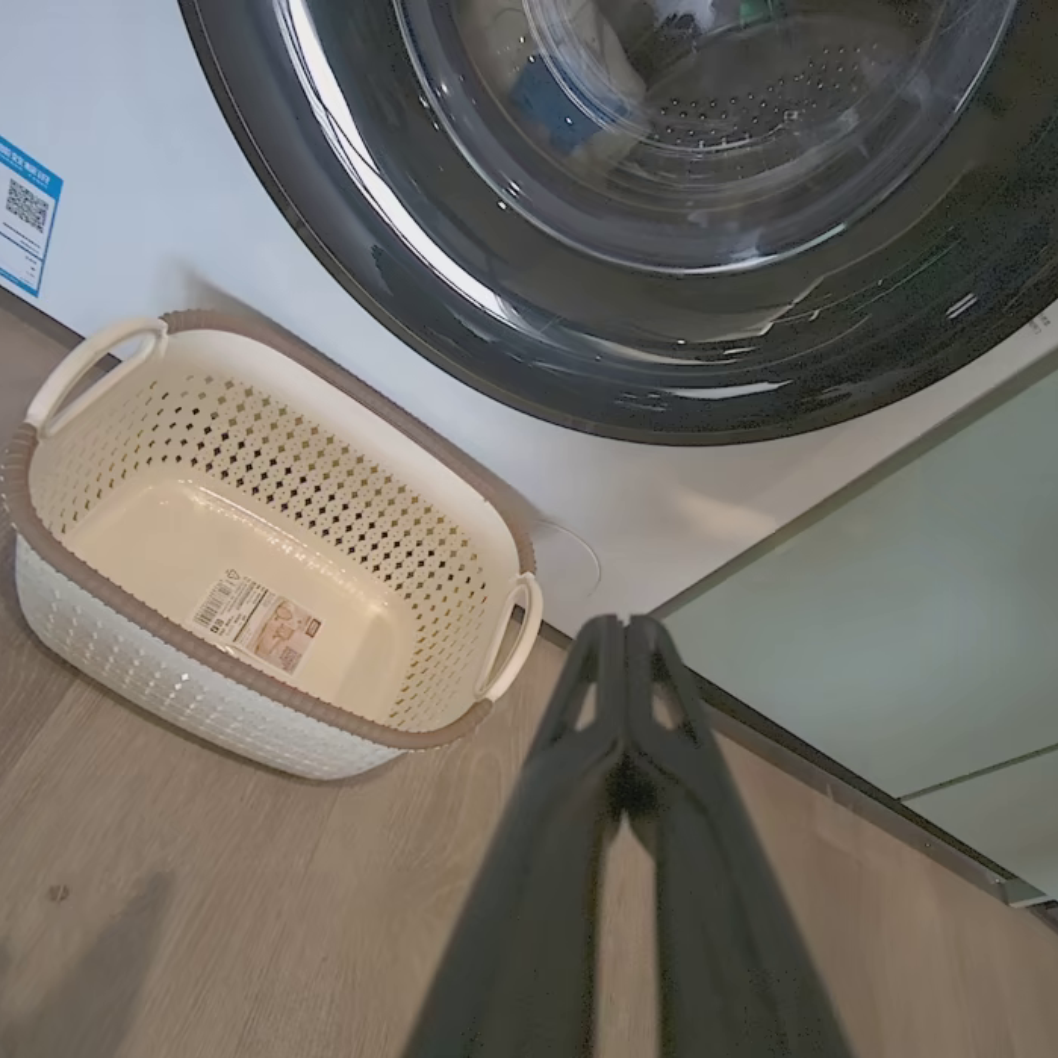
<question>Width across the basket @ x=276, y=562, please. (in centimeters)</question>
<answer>Probably around 29.8 cm.</answer>
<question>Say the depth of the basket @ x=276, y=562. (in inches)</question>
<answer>Roughly 22.5 in from the viewpoint.</answer>
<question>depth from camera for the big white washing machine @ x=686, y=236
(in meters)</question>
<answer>About 0.430 m from the camera.</answer>
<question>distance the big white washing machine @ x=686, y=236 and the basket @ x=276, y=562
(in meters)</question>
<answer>About 0.389 m, straight-line.</answer>
